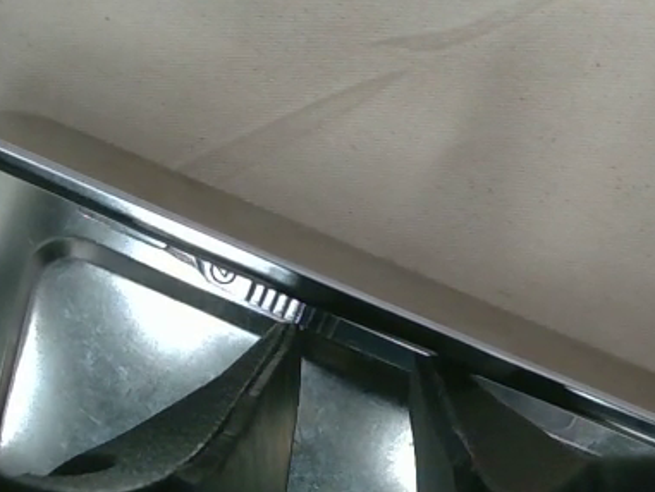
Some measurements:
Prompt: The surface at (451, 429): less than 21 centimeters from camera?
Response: Yes.

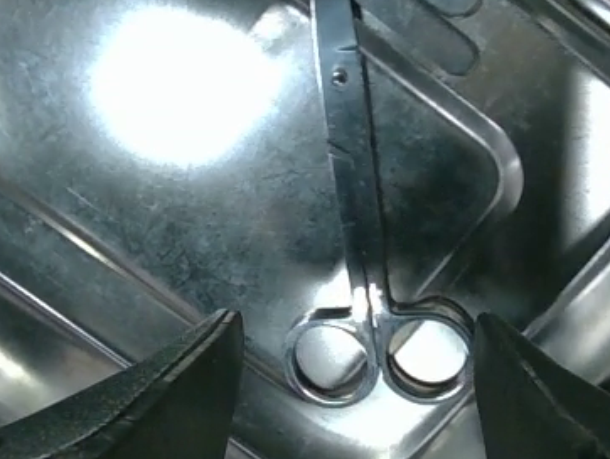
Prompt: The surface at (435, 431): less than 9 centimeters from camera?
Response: No.

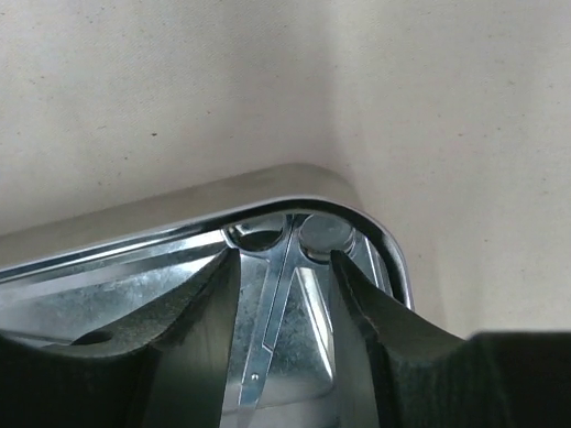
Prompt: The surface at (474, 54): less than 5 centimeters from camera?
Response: No.

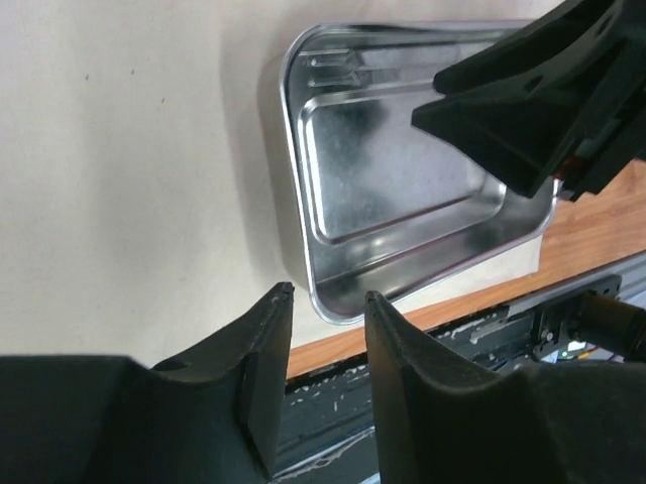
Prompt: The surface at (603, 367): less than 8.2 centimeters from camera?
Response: Yes.

